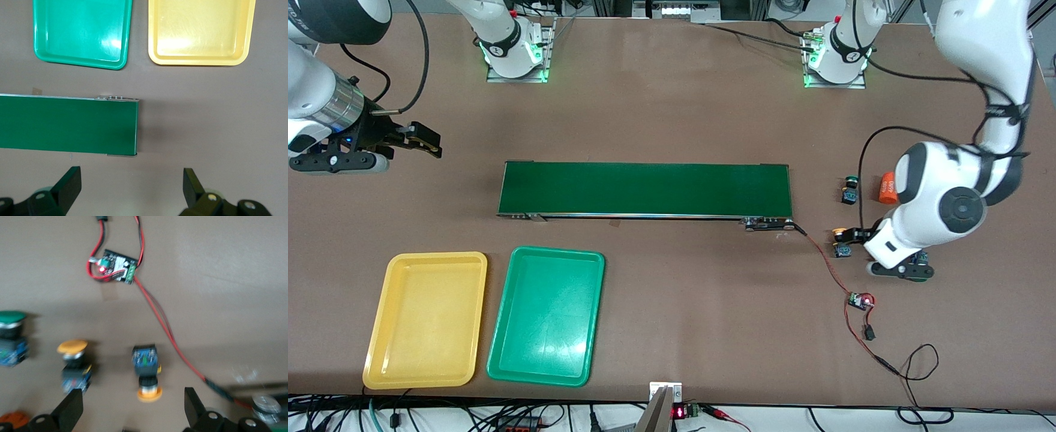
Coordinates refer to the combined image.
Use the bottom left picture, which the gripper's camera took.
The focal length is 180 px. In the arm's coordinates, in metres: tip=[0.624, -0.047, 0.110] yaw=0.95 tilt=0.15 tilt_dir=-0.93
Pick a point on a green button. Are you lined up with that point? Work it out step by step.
Green button: at (11, 336)
Where the gripper would land: (140, 356)
Offset right in the picture ≈ -0.189 m
Offset up in the picture ≈ 0.028 m
Picture right, in the arm's axes = (cos(yaw), sin(yaw)) = (cos(0.95), sin(0.95)) = (0.582, 0.813)
Picture up, in the arm's axes = (-sin(yaw), cos(yaw)) = (-0.813, 0.582)
Move = offset right × picture right + offset up × picture up = -0.189 × (0.582, 0.813) + 0.028 × (-0.813, 0.582) = (-0.133, -0.137) m
Goal = tip + move = (0.624, -0.047) + (-0.133, -0.137) = (0.491, -0.184) m
Distance to move = √((-0.133)² + (-0.137)²) = 0.191 m
Lined up (within 0.02 m)? 0.191 ≥ 0.02, so no
